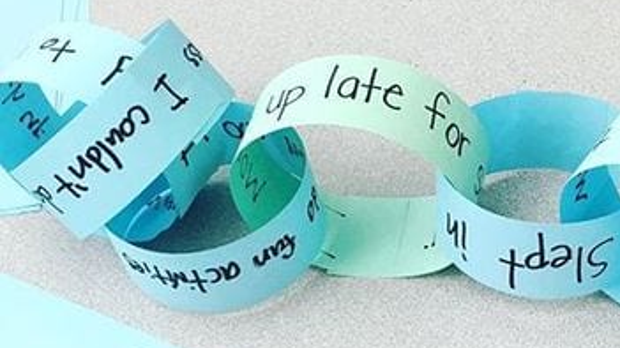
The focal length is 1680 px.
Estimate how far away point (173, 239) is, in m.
0.654
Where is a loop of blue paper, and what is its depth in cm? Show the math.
Pixel: (546, 241)
Edge pixels: (543, 92), (550, 299)
Span in pixels = sqrt((550 - 543)^2 + (299 - 92)^2) = 207 px
True span: about 7.7 cm
Distance = focal length * true span / span in pixels = 1680 * 7.7 / 207 = 62.5 cm
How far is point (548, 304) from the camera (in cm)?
62.7
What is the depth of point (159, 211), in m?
0.658
